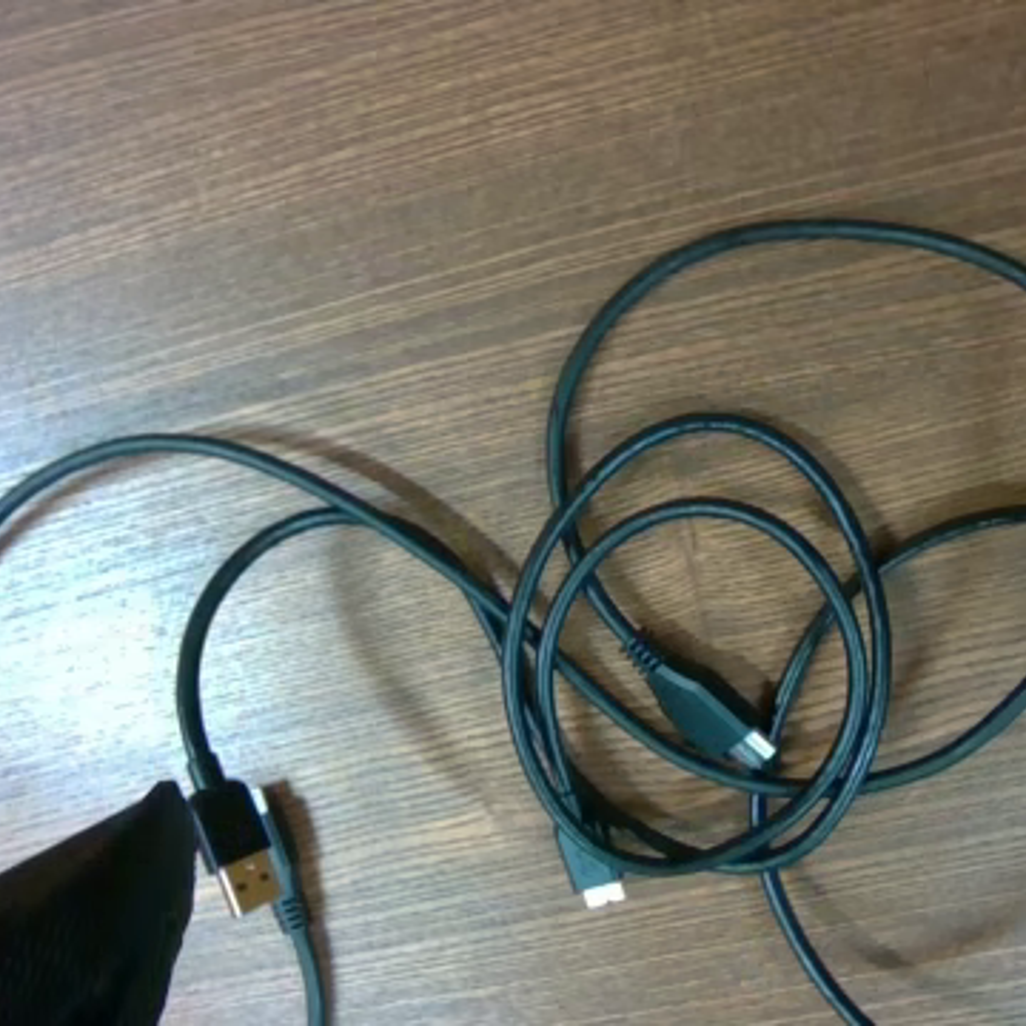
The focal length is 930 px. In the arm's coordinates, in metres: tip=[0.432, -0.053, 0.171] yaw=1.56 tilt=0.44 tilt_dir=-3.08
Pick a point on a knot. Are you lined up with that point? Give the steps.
Knot: pixel (708, 628)
Where the gripper would land: (664, 637)
Gap right in the picture ~ 0.013 m
Gap up in the picture ~ 0.003 m
Picture right, in the arm's axes = (cos(yaw), sin(yaw)) = (cos(1.56), sin(1.56)) = (0.011, 1.000)
Picture up, in the arm's axes = (-sin(yaw), cos(yaw)) = (-1.000, 0.011)
Move = gap right * picture right + gap up * picture up = 0.013 * (0.011, 1.000) + 0.003 * (-1.000, 0.011) = (-0.003, 0.013) m
Goal = tip + move = (0.432, -0.053) + (-0.003, 0.013) = (0.429, -0.040) m
Length of the move = sqrt((-0.003)**2 + 0.013**2) = 0.013 m
Lined up (within 0.02 m)? 0.013 < 0.02, so yes
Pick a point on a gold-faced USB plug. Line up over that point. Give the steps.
Gold-faced USB plug: pixel (237, 845)
Where the gripper would land: (664, 637)
Gap right in the picture ~ -0.125 m
Gap up in the picture ~ -0.062 m
Picture right, in the arm's axes = (cos(yaw), sin(yaw)) = (cos(1.56), sin(1.56)) = (0.011, 1.000)
Picture up, in the arm's axes = (-sin(yaw), cos(yaw)) = (-1.000, 0.011)
Move = gap right * picture right + gap up * picture up = -0.125 * (0.011, 1.000) + (-0.062) * (-1.000, 0.011) = (0.061, -0.126) m
Goal = tip + move = (0.432, -0.053) + (0.061, -0.126) = (0.493, -0.179) m
Length of the move = sqrt(0.061**2 + (-0.126)**2) = 0.140 m
Lined up already (within 0.02 m)? 0.140 >= 0.02, so no
